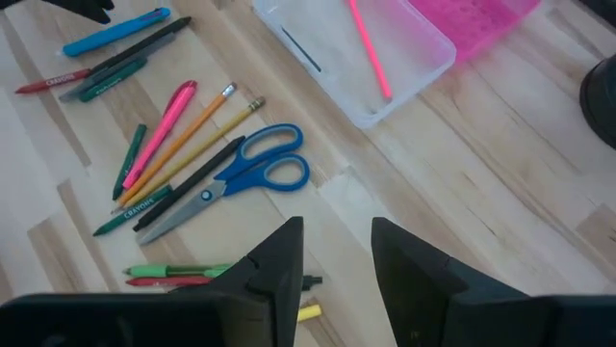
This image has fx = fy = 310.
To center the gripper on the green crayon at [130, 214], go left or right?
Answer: I'm going with left.
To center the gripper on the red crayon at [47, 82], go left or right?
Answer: I'm going with left.
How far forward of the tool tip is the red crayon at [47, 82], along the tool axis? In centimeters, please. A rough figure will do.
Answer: I'd say 29 centimeters.
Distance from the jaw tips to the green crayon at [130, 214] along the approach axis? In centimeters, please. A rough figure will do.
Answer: 19 centimeters forward.
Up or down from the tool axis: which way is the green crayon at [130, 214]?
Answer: Go down.
